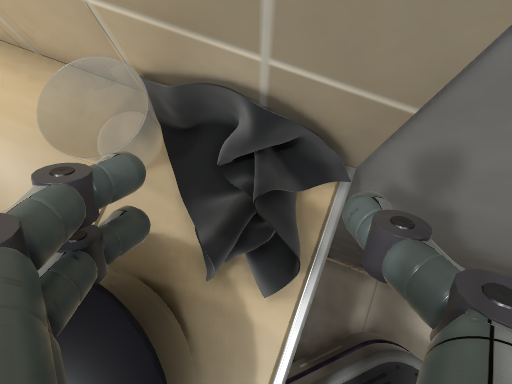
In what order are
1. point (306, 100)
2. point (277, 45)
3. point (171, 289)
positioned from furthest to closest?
point (171, 289)
point (306, 100)
point (277, 45)

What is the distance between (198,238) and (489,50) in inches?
7.47

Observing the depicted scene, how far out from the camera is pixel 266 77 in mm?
177

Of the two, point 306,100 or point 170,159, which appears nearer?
point 306,100

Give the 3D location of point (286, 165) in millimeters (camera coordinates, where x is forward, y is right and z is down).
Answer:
(247, 23, -20)

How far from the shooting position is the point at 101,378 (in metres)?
0.220

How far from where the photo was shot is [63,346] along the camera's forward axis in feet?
0.735

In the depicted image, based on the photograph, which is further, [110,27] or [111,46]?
[111,46]

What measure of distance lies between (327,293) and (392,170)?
93.4 cm

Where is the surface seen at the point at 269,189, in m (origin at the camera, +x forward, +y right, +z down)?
(0.209, 0.009, -0.002)

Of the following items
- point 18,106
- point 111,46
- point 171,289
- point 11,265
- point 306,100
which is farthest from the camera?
point 18,106

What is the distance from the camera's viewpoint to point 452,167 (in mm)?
208

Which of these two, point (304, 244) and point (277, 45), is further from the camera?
point (304, 244)

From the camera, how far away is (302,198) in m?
0.249

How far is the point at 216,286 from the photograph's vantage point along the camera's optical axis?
23.5 centimetres

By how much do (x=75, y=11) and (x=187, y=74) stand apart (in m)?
0.069

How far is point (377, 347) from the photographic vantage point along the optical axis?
865 mm

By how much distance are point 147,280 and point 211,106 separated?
13.4cm

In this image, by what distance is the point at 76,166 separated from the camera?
102 millimetres

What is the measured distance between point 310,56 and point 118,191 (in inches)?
3.96

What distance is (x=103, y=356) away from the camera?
22.3cm

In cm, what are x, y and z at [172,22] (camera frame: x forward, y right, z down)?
(16.1, -4.1, -8.4)

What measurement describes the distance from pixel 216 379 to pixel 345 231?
37.8 centimetres
